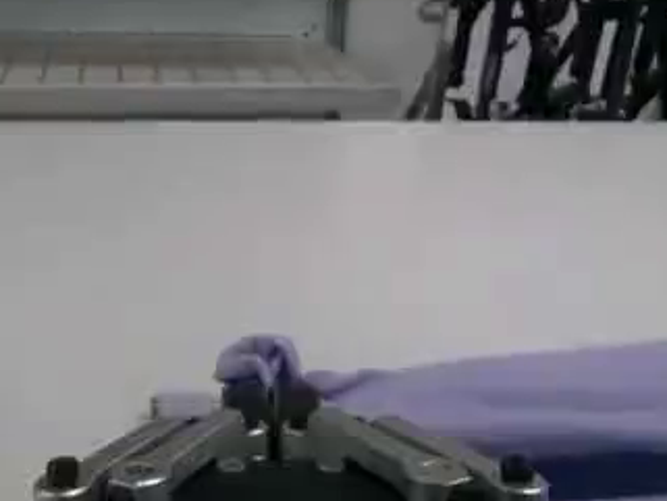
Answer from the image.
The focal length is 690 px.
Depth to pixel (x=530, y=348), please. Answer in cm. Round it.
about 35 centimetres
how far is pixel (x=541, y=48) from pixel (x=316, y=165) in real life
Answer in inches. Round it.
about 29 inches
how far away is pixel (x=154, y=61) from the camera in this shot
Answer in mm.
about 1107 millimetres
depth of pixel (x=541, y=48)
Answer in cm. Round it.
about 114 centimetres
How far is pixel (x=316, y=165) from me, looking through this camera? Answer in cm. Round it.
about 55 centimetres
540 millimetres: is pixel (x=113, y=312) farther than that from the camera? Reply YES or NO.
NO
